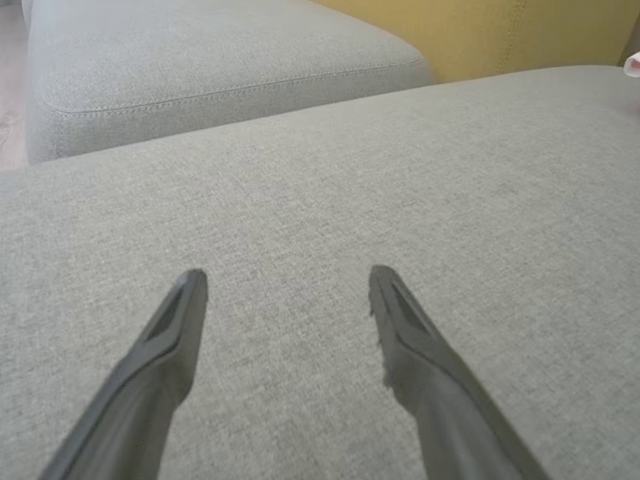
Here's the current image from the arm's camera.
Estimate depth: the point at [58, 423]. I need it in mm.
114 mm, roughly.

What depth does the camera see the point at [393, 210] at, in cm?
Approximately 20.7 cm.

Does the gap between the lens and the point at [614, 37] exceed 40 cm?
yes

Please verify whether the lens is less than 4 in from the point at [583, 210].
no

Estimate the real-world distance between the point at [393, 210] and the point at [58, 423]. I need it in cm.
Somewhere around 16.0 cm.

